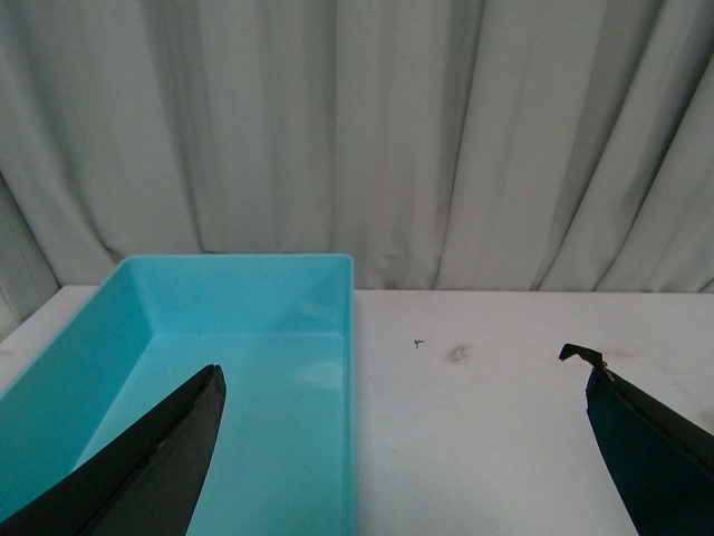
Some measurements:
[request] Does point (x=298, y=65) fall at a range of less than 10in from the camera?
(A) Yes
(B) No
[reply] B
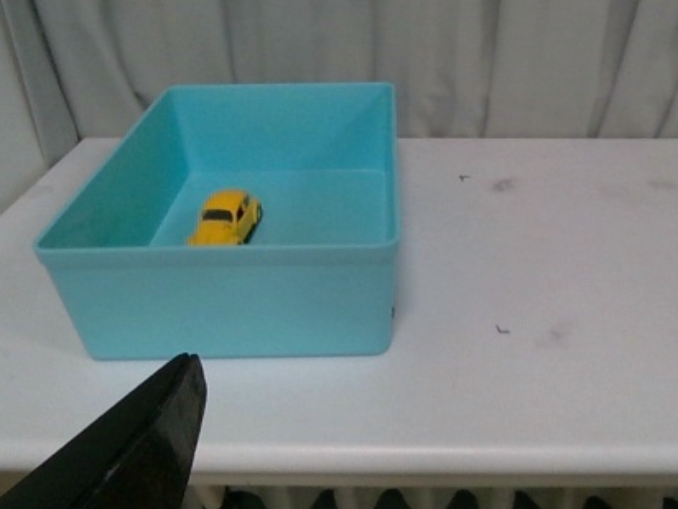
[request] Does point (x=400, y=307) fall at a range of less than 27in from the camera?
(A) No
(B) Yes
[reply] B
